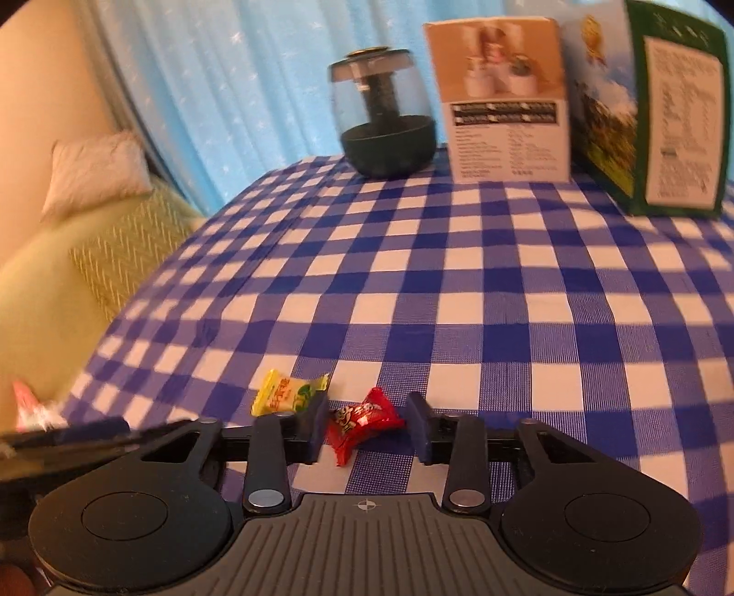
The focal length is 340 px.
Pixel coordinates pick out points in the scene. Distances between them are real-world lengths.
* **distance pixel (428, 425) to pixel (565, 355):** 5 inches
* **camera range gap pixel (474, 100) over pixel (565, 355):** 5 inches
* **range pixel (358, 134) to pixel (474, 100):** 7 inches
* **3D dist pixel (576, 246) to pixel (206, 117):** 44 inches
